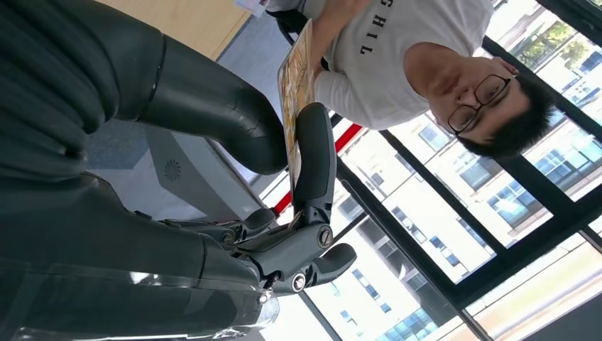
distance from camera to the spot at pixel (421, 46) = 76.8 cm.
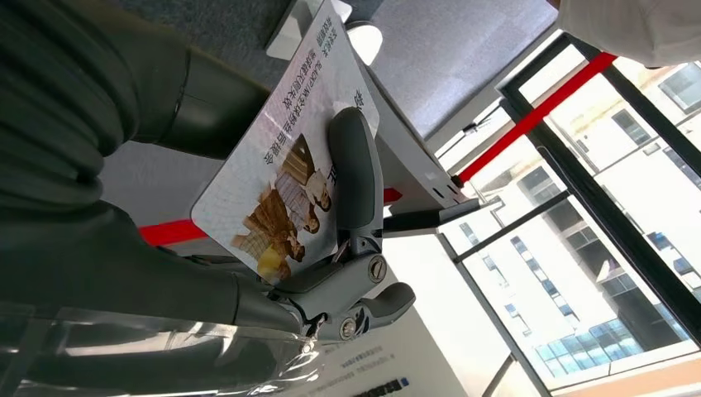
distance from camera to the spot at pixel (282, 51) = 151.3 cm.
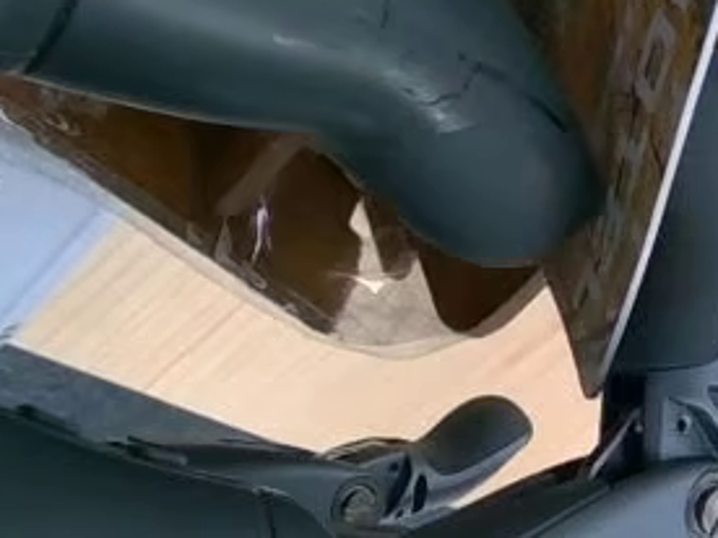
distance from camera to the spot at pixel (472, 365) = 39.5 cm.
